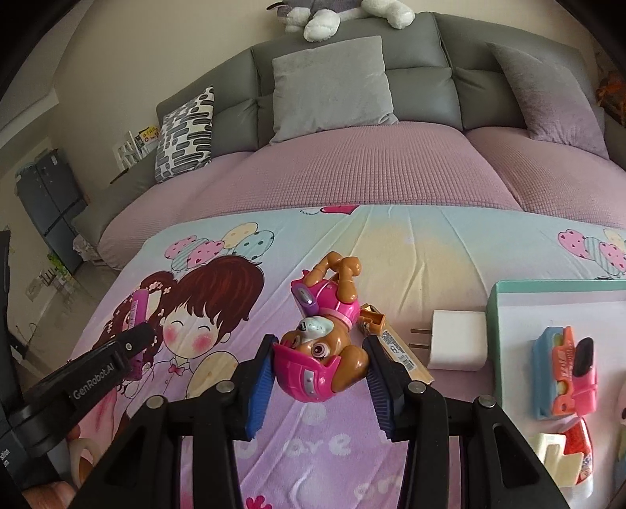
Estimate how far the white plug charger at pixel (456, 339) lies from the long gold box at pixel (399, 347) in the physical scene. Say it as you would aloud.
Four centimetres

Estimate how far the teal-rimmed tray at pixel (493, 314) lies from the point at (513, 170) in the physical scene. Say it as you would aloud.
Forty-two centimetres

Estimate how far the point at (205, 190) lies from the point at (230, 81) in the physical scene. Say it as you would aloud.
Sixty-seven centimetres

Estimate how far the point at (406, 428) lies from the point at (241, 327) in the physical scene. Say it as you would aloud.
Nineteen centimetres

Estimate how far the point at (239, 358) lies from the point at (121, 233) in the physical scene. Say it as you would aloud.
Ninety centimetres

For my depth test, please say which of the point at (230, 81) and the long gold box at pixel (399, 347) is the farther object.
The point at (230, 81)

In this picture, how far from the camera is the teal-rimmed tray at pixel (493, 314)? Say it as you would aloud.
Fourteen centimetres

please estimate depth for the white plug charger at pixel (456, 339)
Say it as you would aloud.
Fourteen centimetres

